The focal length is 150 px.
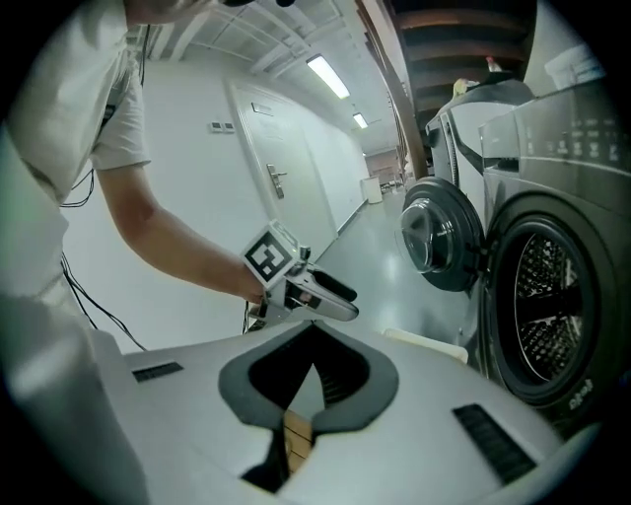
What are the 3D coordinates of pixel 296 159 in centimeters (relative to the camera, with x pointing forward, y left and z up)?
(158.3, 22.9, 107.4)

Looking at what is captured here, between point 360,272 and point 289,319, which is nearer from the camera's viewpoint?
point 289,319

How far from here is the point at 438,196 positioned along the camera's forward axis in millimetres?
421

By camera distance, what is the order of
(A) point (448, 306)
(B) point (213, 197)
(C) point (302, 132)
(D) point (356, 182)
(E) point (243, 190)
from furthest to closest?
(D) point (356, 182) → (C) point (302, 132) → (E) point (243, 190) → (B) point (213, 197) → (A) point (448, 306)

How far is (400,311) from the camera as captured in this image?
2.633ft

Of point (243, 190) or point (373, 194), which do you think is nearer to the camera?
point (243, 190)

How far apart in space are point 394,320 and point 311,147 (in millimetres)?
2262

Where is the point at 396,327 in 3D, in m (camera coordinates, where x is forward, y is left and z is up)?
(0.715, -0.453, -0.434)

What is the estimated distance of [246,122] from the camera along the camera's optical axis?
3.260 ft

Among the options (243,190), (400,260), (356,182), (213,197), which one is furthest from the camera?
(356,182)

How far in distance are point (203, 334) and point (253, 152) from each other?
1379mm

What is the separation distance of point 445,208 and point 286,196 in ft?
4.26

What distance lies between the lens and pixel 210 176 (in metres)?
0.80

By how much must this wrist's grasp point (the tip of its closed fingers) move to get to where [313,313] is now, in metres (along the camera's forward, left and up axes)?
(0.929, 0.013, -0.406)

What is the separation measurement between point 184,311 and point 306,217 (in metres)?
1.39

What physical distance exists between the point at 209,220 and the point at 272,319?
867 millimetres

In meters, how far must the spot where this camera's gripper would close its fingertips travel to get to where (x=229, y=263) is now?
0.18

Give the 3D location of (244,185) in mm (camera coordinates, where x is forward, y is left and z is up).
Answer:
(1016, 546, 492)

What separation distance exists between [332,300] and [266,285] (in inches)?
3.71

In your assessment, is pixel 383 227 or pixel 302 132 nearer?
pixel 302 132

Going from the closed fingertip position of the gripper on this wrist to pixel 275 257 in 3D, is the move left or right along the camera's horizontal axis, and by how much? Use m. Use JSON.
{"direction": "left", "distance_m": 0.045}

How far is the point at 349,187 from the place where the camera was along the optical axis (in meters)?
3.09

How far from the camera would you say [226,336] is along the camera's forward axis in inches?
31.01

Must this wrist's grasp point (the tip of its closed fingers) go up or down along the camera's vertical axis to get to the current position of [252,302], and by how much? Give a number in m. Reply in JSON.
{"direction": "down", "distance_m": 0.036}

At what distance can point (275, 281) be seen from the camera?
0.618 feet

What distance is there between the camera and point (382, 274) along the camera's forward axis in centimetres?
118.7

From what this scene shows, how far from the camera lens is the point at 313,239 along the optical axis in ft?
5.69
